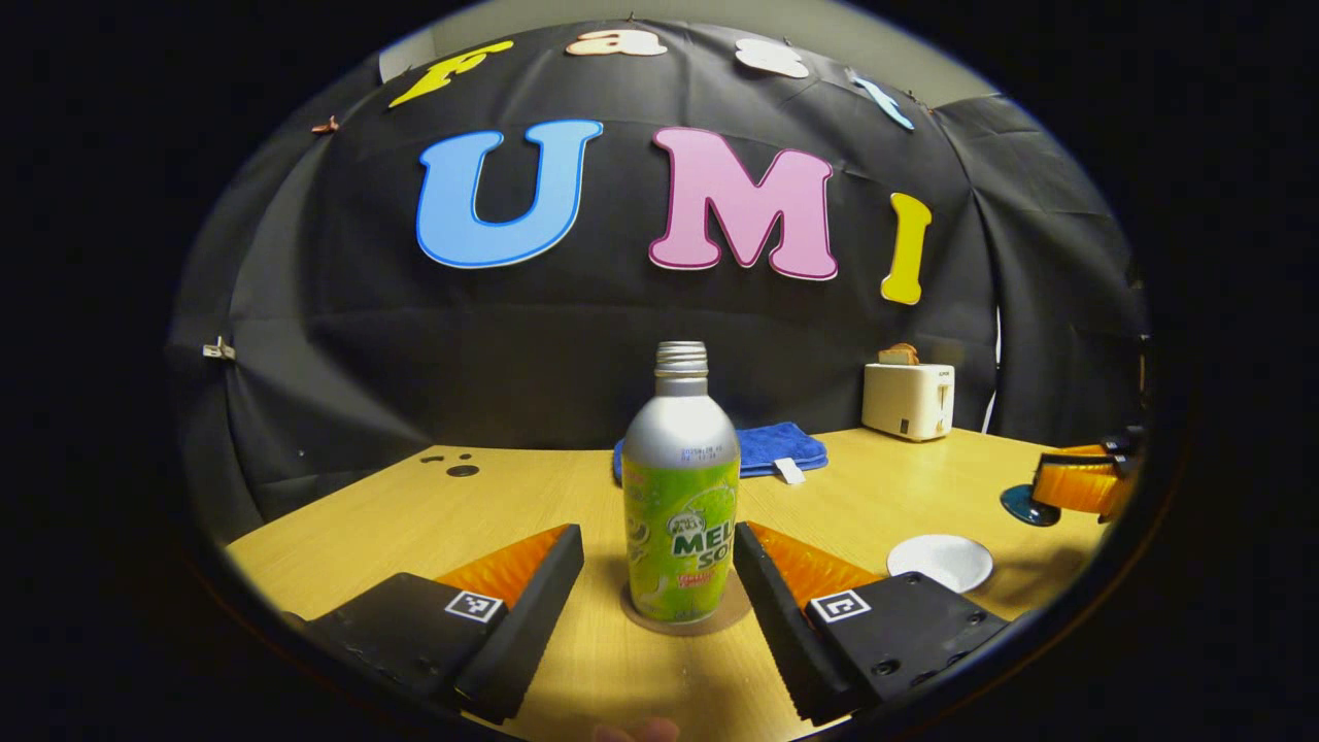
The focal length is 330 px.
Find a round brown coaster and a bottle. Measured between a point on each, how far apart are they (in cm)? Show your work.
Round brown coaster: pixel (737, 612), depth ≈ 16.3 cm
Bottle: pixel (682, 495), depth ≈ 14.5 cm
Gap across the image ≈ 12.5 cm
Depth gap = 16.3 − 14.5 = 1.8 cm
Straight-line distance = √(gap across the image² + depth gap²) = √(12.5² + 1.8²) = 12.6 cm
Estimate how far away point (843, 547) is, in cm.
23.3
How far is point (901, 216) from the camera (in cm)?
51.7
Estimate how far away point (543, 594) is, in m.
0.09
